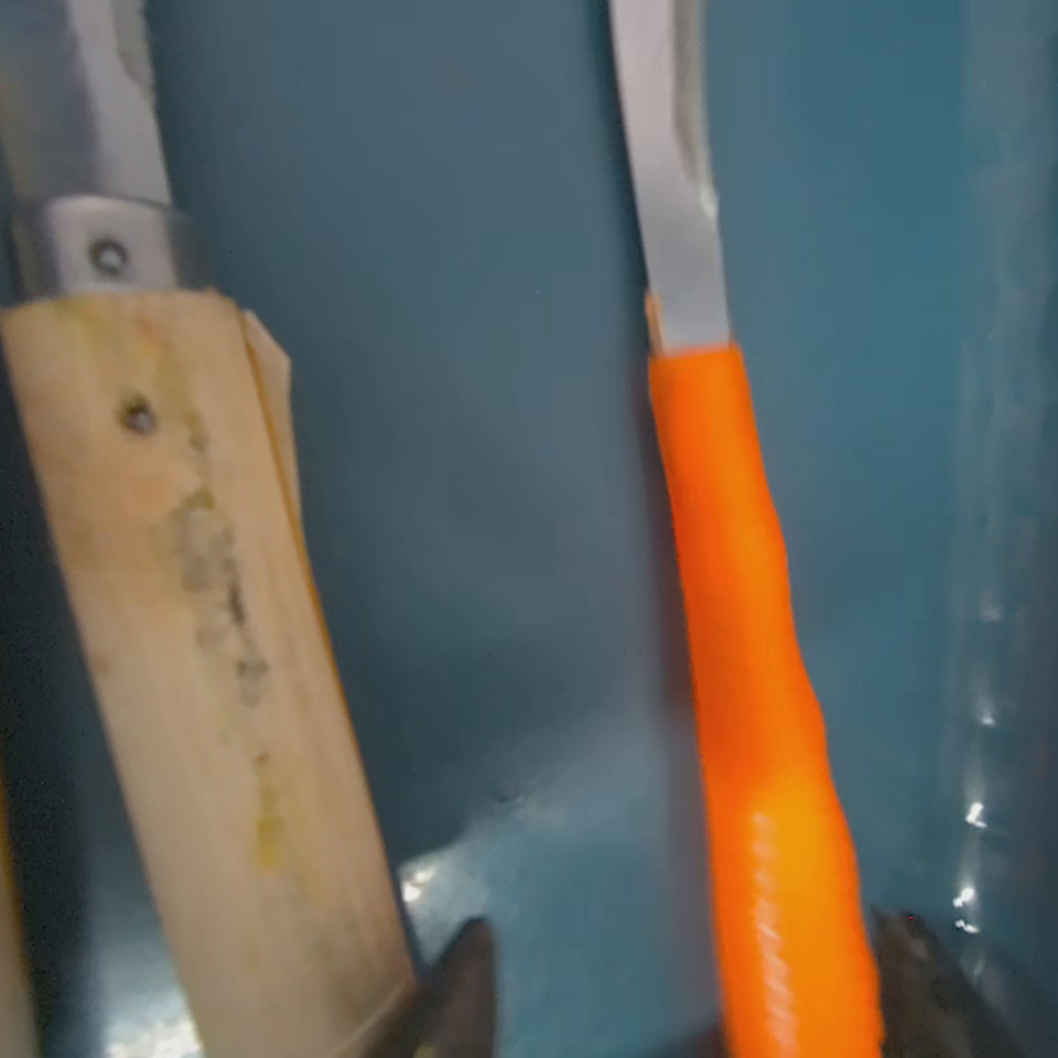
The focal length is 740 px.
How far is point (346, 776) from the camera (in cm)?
8.2
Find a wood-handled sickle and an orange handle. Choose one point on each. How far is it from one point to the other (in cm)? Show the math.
Wood-handled sickle: pixel (143, 373), depth ≈ 7.3 cm
Orange handle: pixel (790, 928), depth ≈ 10.7 cm
Difference in the image plane ≈ 10.1 cm
Depth difference = 10.7 − 7.3 = 3.4 cm
Total distance = √(difference in the image plane² + depth difference²) = √(10.1² + 3.4²) = 10.7 cm
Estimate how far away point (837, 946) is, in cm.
10.9
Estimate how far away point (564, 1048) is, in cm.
13.3
